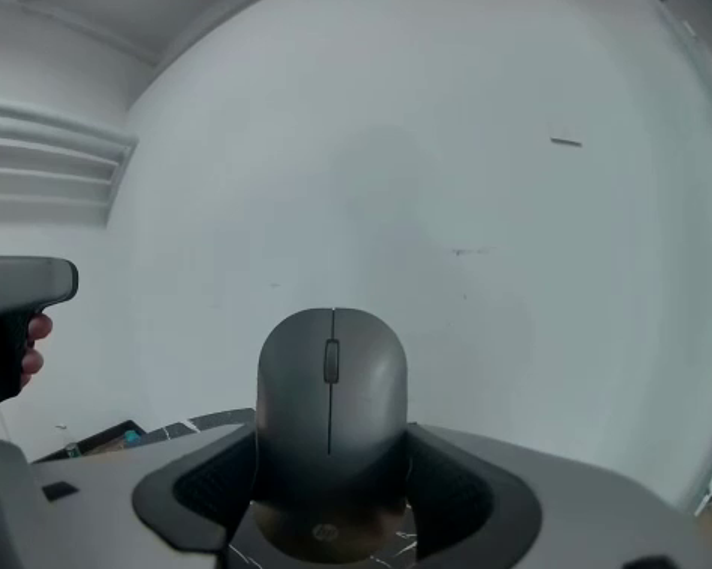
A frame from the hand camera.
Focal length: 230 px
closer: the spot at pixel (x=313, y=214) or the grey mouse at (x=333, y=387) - the grey mouse at (x=333, y=387)
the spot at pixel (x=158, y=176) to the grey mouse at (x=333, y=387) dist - 127.5 cm
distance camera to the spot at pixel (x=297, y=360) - 8.9 cm
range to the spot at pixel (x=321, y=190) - 58.3 cm
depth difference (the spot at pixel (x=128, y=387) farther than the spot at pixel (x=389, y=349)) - 91.3 cm
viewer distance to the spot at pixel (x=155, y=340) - 83.9 cm
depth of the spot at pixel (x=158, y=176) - 79.8 cm
